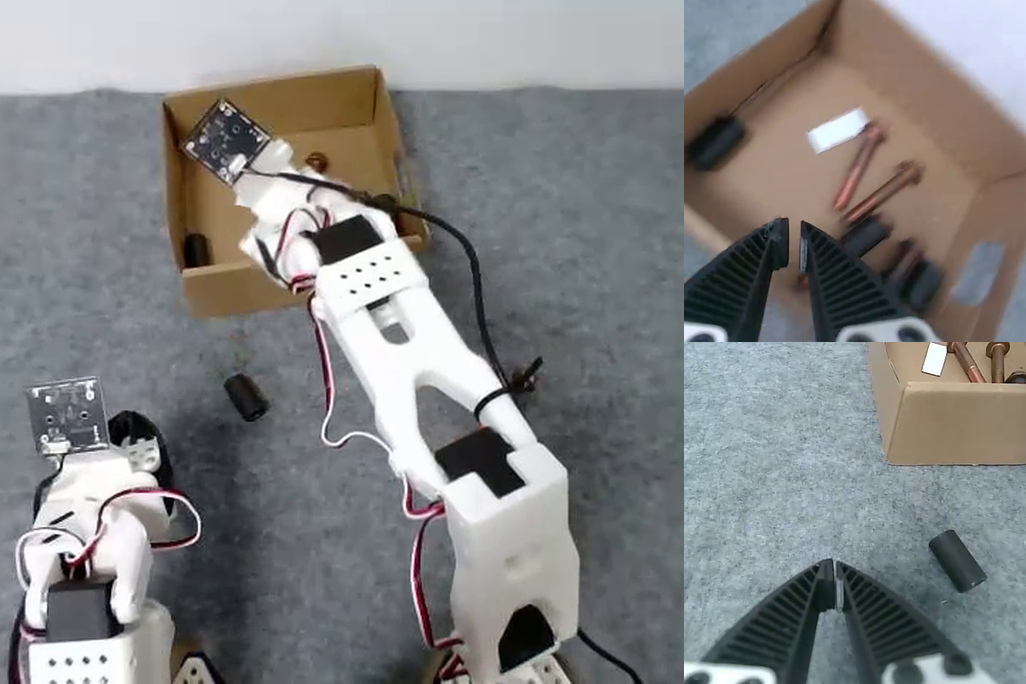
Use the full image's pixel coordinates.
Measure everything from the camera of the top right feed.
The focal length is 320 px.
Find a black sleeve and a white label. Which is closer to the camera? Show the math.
Black sleeve: at (715, 141), depth ≈ 19.3 cm
White label: at (838, 129), depth ≈ 24.2 cm
Comparison: 19.3 < 24.2
Closer to the camera: black sleeve
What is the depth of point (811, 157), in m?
0.23
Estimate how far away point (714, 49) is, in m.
0.23
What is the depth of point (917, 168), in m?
0.24
